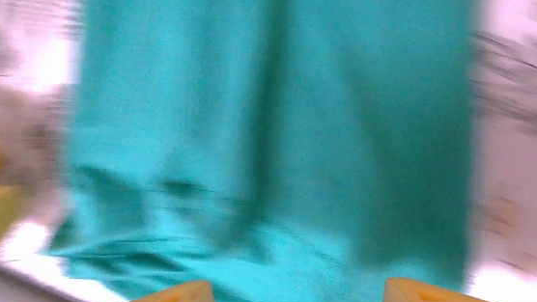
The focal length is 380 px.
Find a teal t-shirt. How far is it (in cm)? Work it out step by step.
Location: (270, 126)
Opposite edges: (69, 136), (469, 153)
Size in the image = √((469 − 69)² + (153 − 136)²) = 400 px
Actual size ≈ 18.3 cm
Depth = focal length × actual size ÷ size in the image = 380 × 18.3 ÷ 400 = 17.4 cm
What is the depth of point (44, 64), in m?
0.212
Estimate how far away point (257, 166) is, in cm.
16.4
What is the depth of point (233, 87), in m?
0.167
